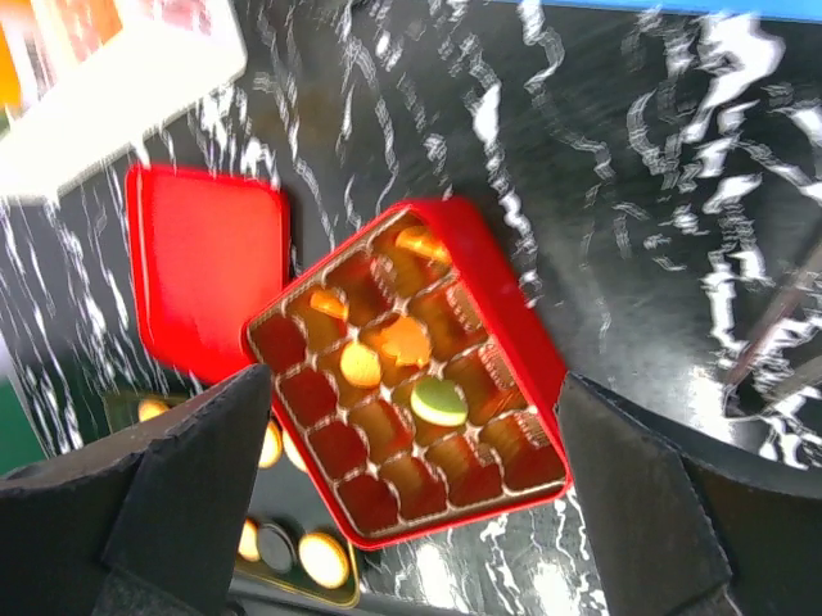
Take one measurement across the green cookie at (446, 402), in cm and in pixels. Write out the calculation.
True span ≈ 3.9 cm
Endpoints: (410, 393), (468, 409)
Span in the image = √((468 - 410)² + (409 - 393)²) = 60 px
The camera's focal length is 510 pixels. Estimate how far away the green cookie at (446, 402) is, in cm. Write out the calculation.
Depth = focal length × true span / span in the image = 510 × 3.9 / 60 = 33.1 cm
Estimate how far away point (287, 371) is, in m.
0.370
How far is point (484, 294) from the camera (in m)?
0.271
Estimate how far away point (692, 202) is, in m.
0.256
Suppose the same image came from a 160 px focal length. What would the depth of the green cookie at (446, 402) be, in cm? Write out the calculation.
Depth = focal length × true span / span in the image = 160 × 3.9 / 60 = 10.4 cm
